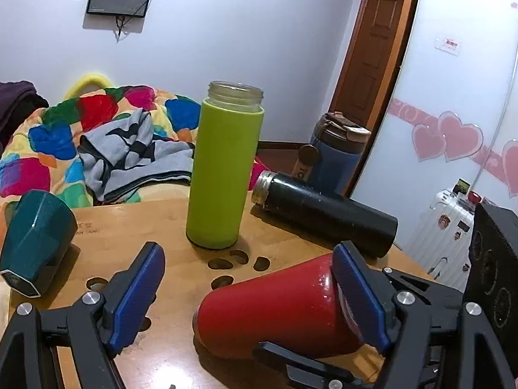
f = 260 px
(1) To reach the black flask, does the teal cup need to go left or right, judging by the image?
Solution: right
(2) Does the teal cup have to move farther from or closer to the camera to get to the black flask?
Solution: farther
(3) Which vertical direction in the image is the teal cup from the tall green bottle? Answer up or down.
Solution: down
